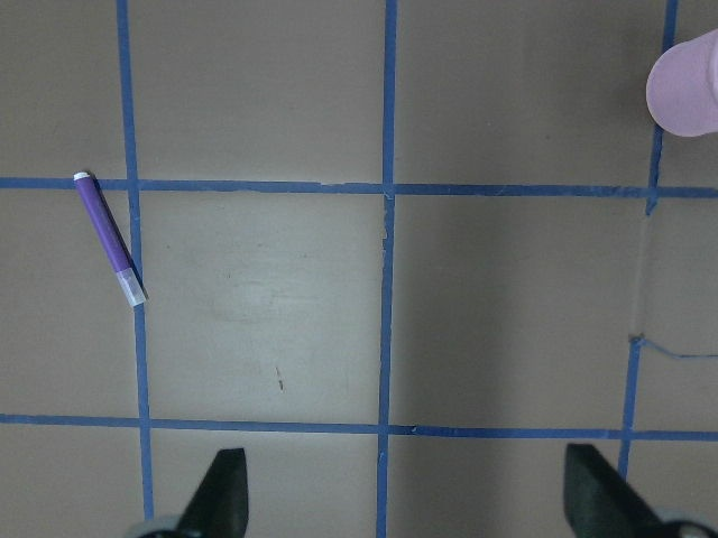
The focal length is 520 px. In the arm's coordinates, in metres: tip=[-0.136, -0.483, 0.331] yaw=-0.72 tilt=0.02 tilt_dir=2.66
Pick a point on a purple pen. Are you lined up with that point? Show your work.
Purple pen: at (85, 185)
Spot straight below the gripper: (383, 288)
Error right in the picture ≈ -0.278 m
Error up in the picture ≈ 0.105 m
Picture right, in the arm's axes = (cos(yaw), sin(yaw)) = (cos(-0.72), sin(-0.72)) = (0.752, -0.659)
Picture up, in the arm's axes = (-sin(yaw), cos(yaw)) = (0.659, 0.752)
Move = error right · picture right + error up · picture up = -0.278 · (0.752, -0.659) + 0.105 · (0.659, 0.752) = (-0.140, 0.262) m
Goal = tip + move = (-0.136, -0.483) + (-0.140, 0.262) = (-0.276, -0.221) m
Distance to move = √((-0.140)² + 0.262²) = 0.297 m
Lined up (within 0.02 m)? 0.297 ≥ 0.02, so no
